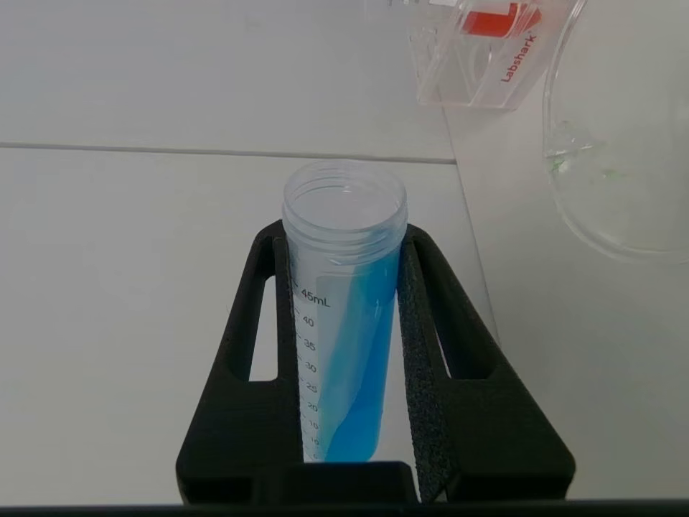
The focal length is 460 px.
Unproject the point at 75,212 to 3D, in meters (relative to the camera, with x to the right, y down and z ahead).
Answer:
(-0.198, -0.034, 0.324)

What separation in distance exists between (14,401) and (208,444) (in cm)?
28.0

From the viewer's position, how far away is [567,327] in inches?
12.75

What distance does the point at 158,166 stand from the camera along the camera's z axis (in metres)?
0.35

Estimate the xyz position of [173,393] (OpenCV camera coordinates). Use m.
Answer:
(-0.113, 0.089, 0.297)

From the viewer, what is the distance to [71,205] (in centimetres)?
32.5

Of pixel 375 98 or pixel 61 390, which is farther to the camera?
pixel 375 98

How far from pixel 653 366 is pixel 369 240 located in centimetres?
21.7

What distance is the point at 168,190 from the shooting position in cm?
34.8

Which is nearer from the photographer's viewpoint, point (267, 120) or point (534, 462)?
point (534, 462)

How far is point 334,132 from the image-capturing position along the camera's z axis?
15.81 inches

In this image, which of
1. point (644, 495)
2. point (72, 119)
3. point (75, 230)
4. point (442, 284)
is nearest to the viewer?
point (442, 284)

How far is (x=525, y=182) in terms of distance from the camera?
363 millimetres

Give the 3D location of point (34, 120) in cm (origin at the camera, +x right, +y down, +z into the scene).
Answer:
(-24.3, -10.9, 34.2)

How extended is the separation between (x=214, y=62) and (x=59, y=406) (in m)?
0.30

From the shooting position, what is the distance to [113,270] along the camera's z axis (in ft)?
1.03

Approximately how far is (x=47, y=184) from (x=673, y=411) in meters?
0.41

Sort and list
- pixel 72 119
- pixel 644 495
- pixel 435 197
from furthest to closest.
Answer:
pixel 435 197, pixel 72 119, pixel 644 495

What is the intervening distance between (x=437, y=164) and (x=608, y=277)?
0.19 m

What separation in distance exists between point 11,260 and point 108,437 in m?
0.14

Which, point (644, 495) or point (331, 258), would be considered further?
point (644, 495)

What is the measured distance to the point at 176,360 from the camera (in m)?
0.30

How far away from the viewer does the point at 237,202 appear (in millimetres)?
358
